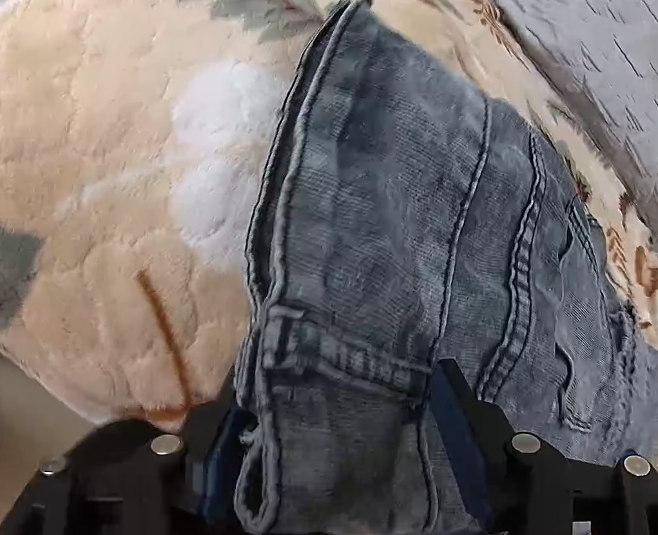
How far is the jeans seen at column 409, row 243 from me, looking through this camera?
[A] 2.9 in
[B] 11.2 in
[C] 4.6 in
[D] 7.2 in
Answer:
C
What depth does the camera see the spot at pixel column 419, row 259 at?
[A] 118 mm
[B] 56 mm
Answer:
A
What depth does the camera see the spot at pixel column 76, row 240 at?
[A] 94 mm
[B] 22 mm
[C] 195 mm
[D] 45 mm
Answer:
A
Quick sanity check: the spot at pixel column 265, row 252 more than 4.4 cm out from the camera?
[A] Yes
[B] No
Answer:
A
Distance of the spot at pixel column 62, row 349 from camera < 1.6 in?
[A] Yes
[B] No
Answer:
B
